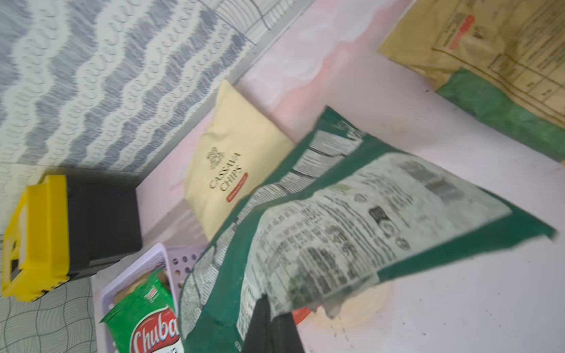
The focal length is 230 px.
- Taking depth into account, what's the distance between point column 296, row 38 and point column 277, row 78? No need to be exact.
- About 2 inches apart.
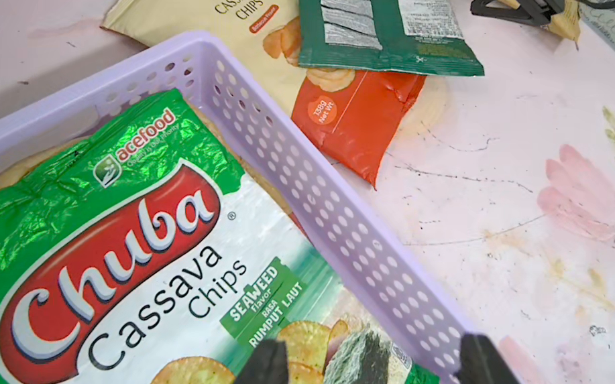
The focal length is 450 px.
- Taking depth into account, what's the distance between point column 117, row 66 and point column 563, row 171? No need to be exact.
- About 17 inches apart.
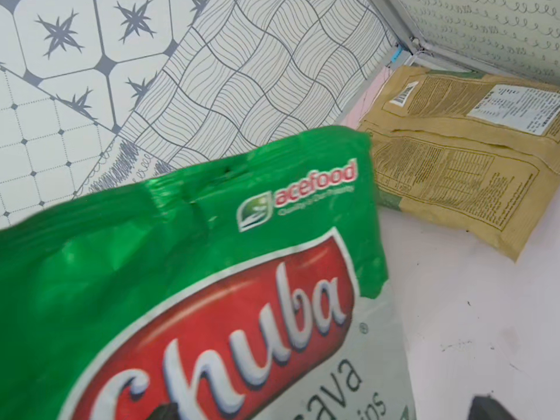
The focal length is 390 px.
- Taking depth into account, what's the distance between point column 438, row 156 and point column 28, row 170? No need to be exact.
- About 22 inches apart.
